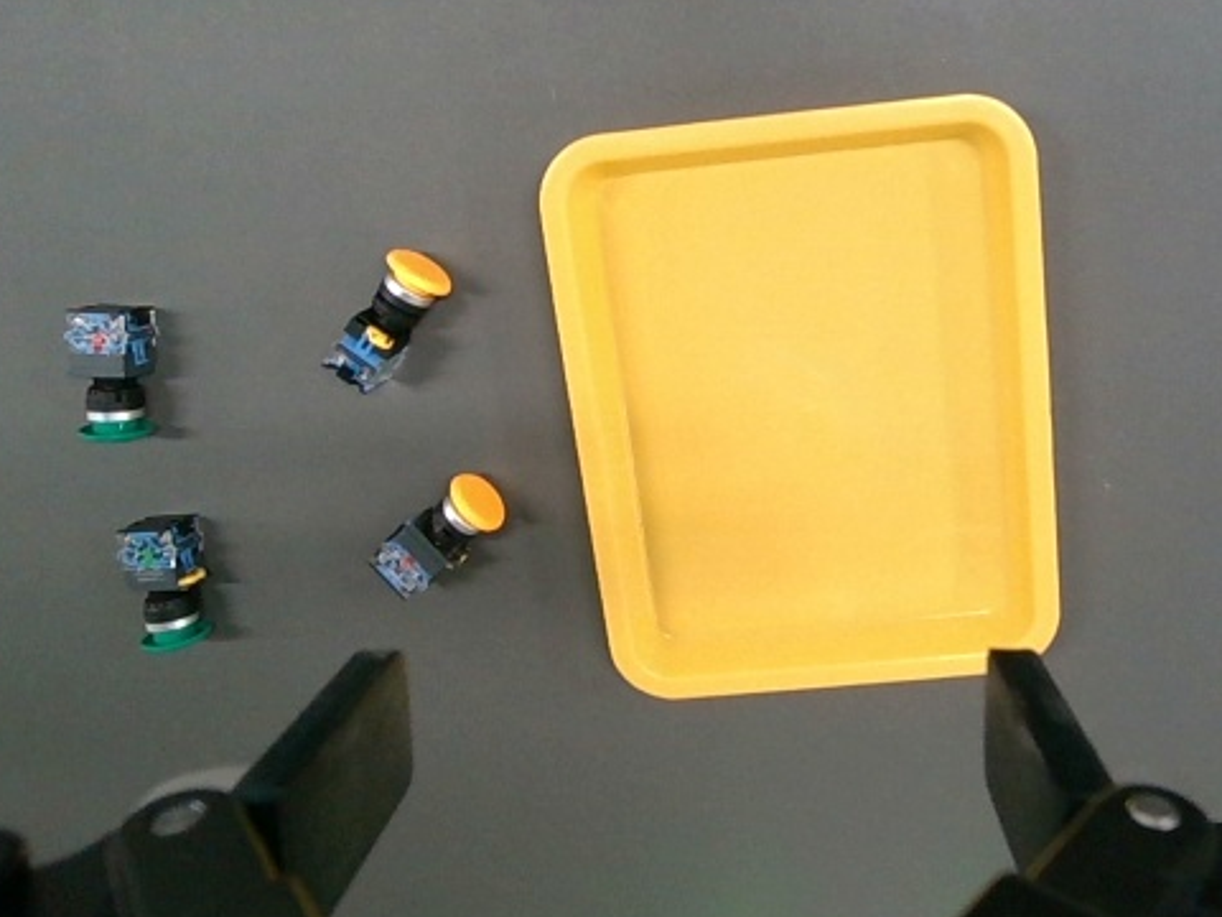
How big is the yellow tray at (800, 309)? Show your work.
Actual span: about 33.2 cm
Edge pixels: (780, 114), (843, 684)
Span in the image = sqrt((843 - 780)^2 + (684 - 114)^2) = 573 px
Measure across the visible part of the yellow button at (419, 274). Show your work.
Actual span: about 3.7 cm
Edge pixels: (388, 258), (449, 289)
Span in the image = sqrt((449 - 388)^2 + (289 - 258)^2) = 68 px
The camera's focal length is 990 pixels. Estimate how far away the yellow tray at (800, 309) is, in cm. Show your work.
Depth = focal length * actual span / span in the image = 990 * 33.2 / 573 = 57.4 cm
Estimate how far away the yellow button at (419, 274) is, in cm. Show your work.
Depth = focal length * actual span / span in the image = 990 * 3.7 / 68 = 53.9 cm
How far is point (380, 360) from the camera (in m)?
0.558
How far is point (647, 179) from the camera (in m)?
0.553
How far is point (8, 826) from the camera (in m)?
0.667
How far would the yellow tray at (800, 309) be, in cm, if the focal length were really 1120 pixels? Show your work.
Depth = focal length * actual span / span in the image = 1120 * 33.2 / 573 = 64.9 cm
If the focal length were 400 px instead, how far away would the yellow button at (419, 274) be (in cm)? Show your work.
Depth = focal length * actual span / span in the image = 400 * 3.7 / 68 = 21.8 cm
